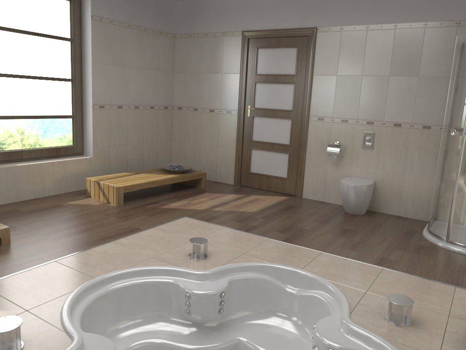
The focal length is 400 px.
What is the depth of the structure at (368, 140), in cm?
474.8
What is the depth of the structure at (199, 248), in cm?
317.8
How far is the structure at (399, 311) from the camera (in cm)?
238.8
